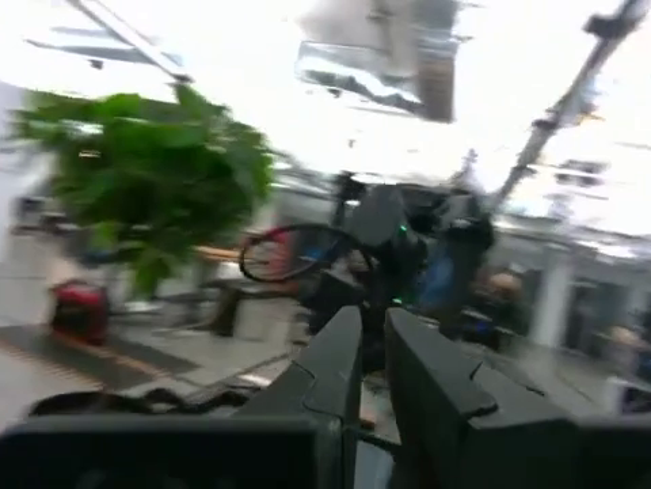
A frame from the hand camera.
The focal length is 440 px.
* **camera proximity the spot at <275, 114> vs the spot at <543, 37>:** The spot at <543, 37>.
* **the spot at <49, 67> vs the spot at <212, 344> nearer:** The spot at <212, 344>.
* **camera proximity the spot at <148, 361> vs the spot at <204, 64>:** The spot at <148, 361>.
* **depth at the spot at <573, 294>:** 437 centimeters.
